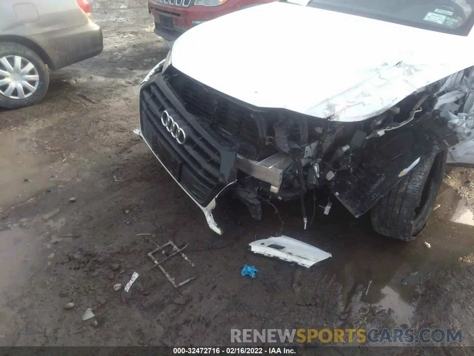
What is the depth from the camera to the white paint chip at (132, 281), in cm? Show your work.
Edge pixels: (137, 272), (125, 291)
True size across the line of sight ≈ 15.3 cm
Size in pixels = sqrt((137 - 125)^2 + (291 - 272)^2) = 22 px
Focal length ≈ 340 px
Depth = focal length * true size / size in pixels = 340 * 15.3 / 22 = 236.5 cm
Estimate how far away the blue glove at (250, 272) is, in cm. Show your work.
Edge pixels: (242, 268), (257, 272)
True size across the line of sight ≈ 11.2 cm
Size in pixels = sqrt((257 - 242)^2 + (272 - 268)^2) = 16 px
Depth = focal length * true size / size in pixels = 340 * 11.2 / 16 = 238.0 cm
